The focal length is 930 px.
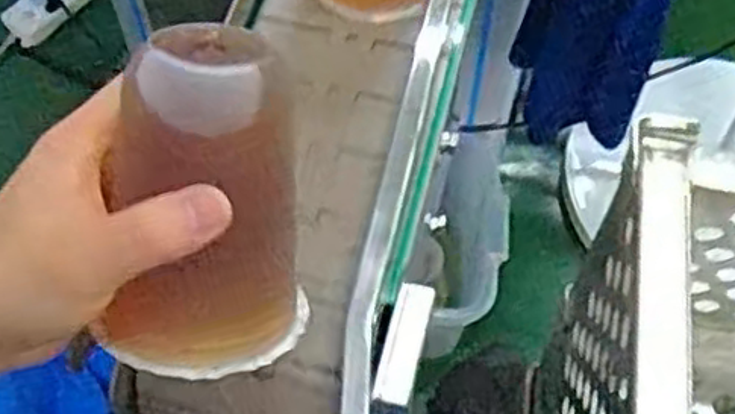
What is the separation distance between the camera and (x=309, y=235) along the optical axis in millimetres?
472

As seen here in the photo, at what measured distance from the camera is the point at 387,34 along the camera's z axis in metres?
0.543

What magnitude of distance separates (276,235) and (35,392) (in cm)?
39.2

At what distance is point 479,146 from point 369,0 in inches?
26.28

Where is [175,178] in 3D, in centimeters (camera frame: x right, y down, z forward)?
(-6.8, -1.0, 32.9)

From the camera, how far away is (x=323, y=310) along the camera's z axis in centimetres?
45.5

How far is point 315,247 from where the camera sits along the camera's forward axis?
469 mm

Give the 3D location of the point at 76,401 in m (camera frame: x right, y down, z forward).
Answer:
(-0.214, 0.142, 0.689)

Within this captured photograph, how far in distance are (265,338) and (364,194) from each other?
5.31 inches

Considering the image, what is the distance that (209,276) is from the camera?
0.360 metres

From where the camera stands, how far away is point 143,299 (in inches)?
14.23

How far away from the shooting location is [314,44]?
54.4cm

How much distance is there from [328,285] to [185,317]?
107 mm

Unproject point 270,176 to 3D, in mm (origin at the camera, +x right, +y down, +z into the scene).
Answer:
(-36, -11, 340)

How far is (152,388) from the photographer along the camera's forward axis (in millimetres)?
473

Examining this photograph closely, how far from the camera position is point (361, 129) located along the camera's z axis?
0.509 m

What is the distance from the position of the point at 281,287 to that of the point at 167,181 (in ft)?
0.215
